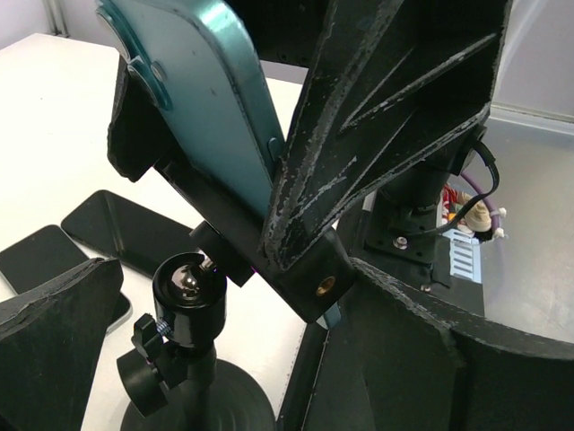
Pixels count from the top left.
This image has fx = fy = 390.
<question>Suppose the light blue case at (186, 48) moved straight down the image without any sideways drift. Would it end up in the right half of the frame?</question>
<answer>No.</answer>
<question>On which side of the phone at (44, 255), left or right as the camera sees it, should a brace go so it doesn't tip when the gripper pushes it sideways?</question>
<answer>Left.</answer>
